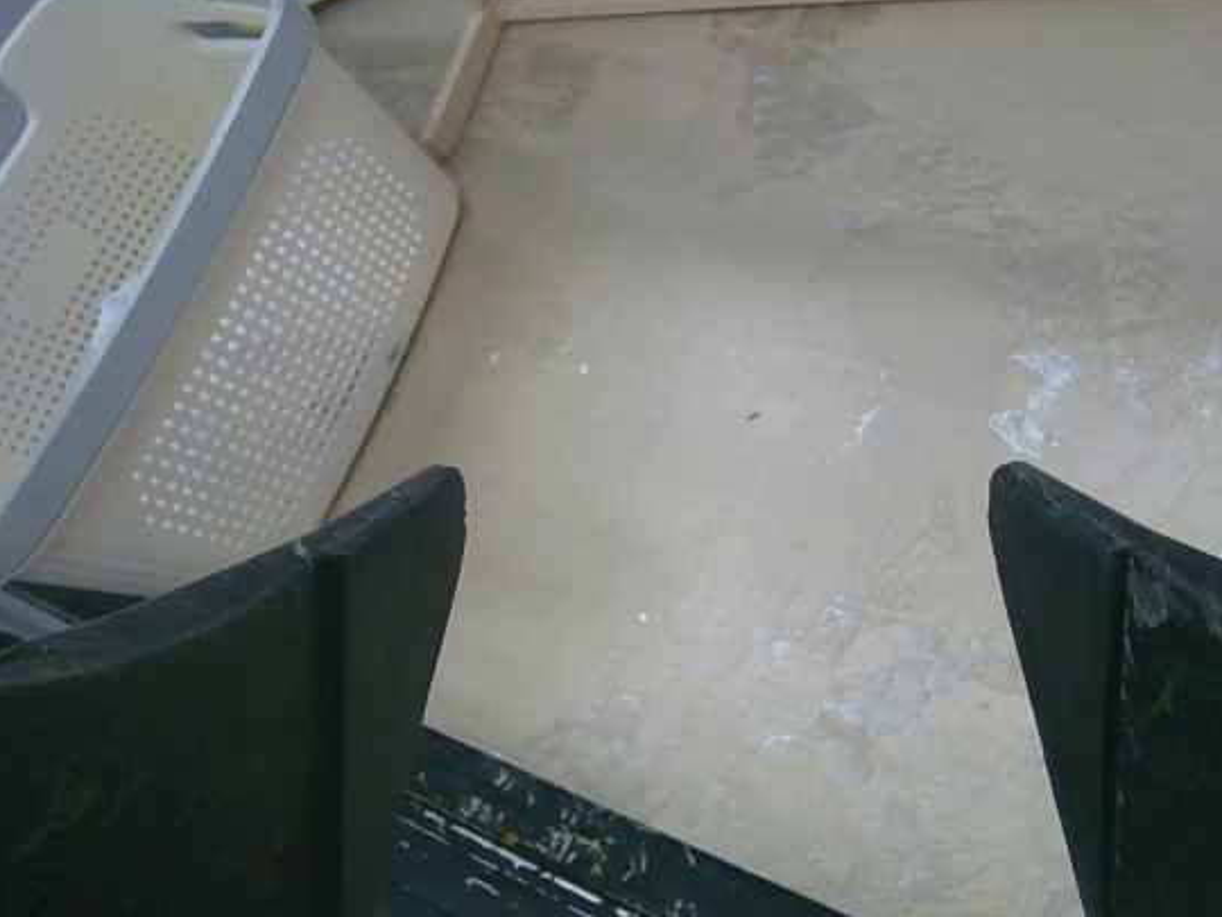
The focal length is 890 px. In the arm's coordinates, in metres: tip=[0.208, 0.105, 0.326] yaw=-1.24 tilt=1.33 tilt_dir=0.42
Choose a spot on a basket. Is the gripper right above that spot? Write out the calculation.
Basket: pixel (222, 232)
Spot straight below the gripper: (965, 672)
Error right in the picture ≈ -0.339 m
Error up in the picture ≈ 0.219 m
Picture right, in the arm's axes = (cos(yaw), sin(yaw)) = (cos(-1.24), sin(-1.24)) = (0.325, -0.946)
Picture up, in the arm's axes = (-sin(yaw), cos(yaw)) = (0.946, 0.325)
Move = error right × picture right + error up × picture up = -0.339 × (0.325, -0.946) + 0.219 × (0.946, 0.325) = (0.097, 0.392) m
Target = tip + move = (0.208, 0.105) + (0.097, 0.392) = (0.305, 0.497) m
Distance to move = √(0.097² + 0.392²) = 0.404 m
Lined up (within 0.02 m)? 0.404 ≥ 0.02, so no
